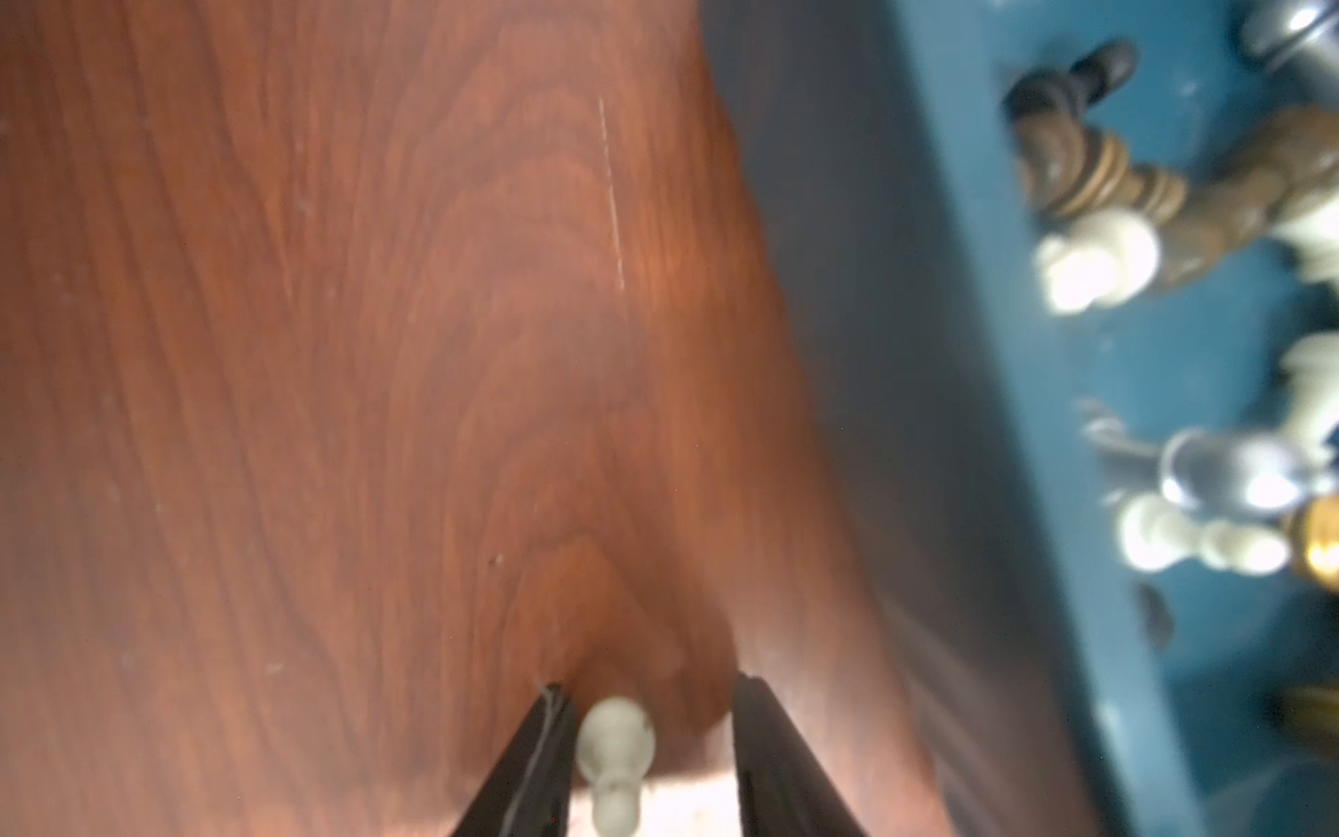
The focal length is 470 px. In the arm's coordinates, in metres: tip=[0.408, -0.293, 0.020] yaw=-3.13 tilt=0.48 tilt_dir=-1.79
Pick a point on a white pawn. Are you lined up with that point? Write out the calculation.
White pawn: at (616, 739)
Where the gripper would land: (659, 667)
Offset right in the image: about -0.009 m
Offset up in the image: about -0.008 m
Image right, in the arm's axes = (cos(yaw), sin(yaw)) = (cos(-3.13), sin(-3.13)) = (-1.000, -0.012)
Image up, in the arm's axes = (-sin(yaw), cos(yaw)) = (0.012, -1.000)
Move = offset right * image right + offset up * image up = -0.009 * (-1.000, -0.012) + (-0.008) * (0.012, -1.000) = (0.009, 0.008) m
Target = tip + move = (0.408, -0.293) + (0.009, 0.008) = (0.417, -0.285) m
Length of the move = sqrt(0.009^2 + 0.008^2) = 0.012 m
Lined up (within 0.02 m)? 0.012 < 0.02, so yes
